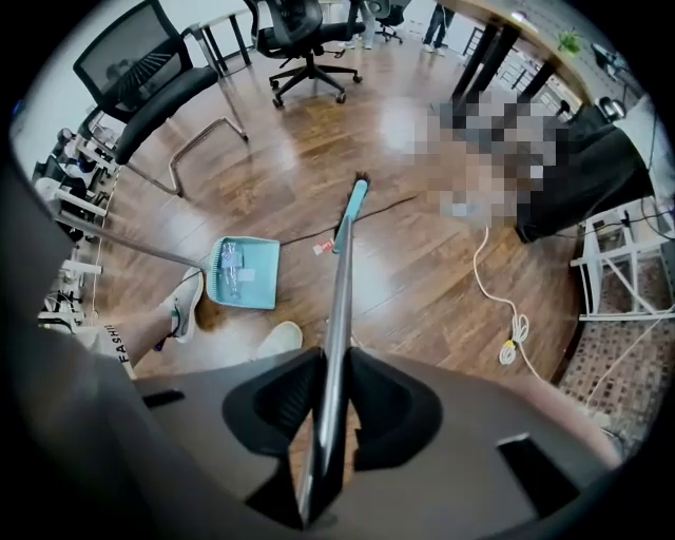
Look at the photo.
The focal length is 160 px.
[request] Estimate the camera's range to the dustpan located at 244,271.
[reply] 0.553 m.
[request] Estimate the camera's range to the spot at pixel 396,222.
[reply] 0.594 m.
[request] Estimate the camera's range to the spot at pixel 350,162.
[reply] 0.637 m.
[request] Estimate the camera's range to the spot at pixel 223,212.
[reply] 0.607 m.
